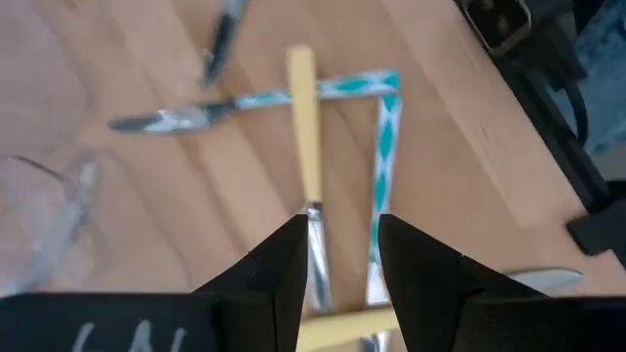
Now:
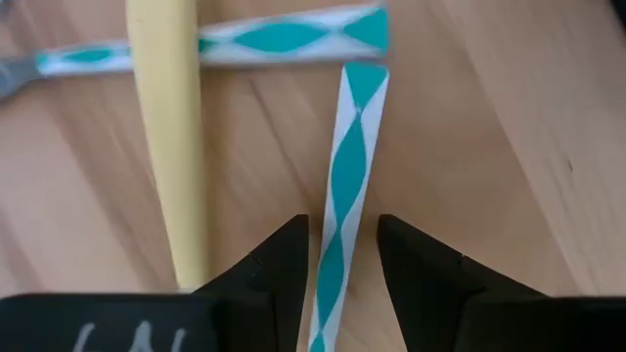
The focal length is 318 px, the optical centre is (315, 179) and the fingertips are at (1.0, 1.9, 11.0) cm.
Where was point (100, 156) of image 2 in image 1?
[266, 150]
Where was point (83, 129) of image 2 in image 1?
[257, 136]
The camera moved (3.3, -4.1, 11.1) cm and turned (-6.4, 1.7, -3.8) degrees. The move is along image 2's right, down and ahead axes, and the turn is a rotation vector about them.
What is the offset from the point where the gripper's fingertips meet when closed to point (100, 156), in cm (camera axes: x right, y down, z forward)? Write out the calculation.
Same point in image 1: (266, 150)
Lens distortion: small
Without the rotation = (266, 150) rotated by (6.4, -1.7, 3.8) degrees = (259, 110)
Shift in x = 259 - 100 = 159 px
Pixels from centre = 259 - 315 = -56 px
Depth = (focal length * move right - pixels from centre * move ahead) / shift = (318 * 3.3 - (-56) * 11.1) / 159 = (1049.4 - (-621.6)) / 159 = 1671 / 159 = 10.5 cm
Right of the camera = (x - centre x) * depth / focal length = (100 - 315) * 10.5 / 318 = -7.1 cm
Down from the camera = (y - centre y) * depth / focal length = (156 - 179) * 10.5 / 318 = -0.8 cm
From the fingertips = (right, down, depth) - fingertips = (-7.1, -0.8, 10.5) - (1.0, 1.9, 11.0) = (-8.1, -2.7, -0.5) cm
Between the fingers? no
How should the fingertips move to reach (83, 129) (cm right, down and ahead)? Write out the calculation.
Same point in image 1: (257, 136)
Lens distortion: small
Without the rotation = (257, 136) rotated by (6.4, -1.7, 3.8) degrees = (250, 95)
Shift in x = 250 - 83 = 167 px
Pixels from centre = 250 - 315 = -65 px
Depth = (focal length * move right - pixels from centre * move ahead) / shift = (318 * 3.3 - (-65) * 11.1) / 167 = (1049.4 - (-721.5)) / 167 = 1770.9 / 167 = 10.6 cm
Right of the camera = (x - centre x) * depth / focal length = (83 - 315) * 10.6 / 318 = -7.7 cm
Down from the camera = (y - centre y) * depth / focal length = (129 - 179) * 10.6 / 318 = -1.7 cm
From the fingertips = (right, down, depth) - fingertips = (-7.7, -1.7, 10.6) - (1.0, 1.9, 11.0) = (-8.7, -3.6, -0.4) cm
Between the fingers? no
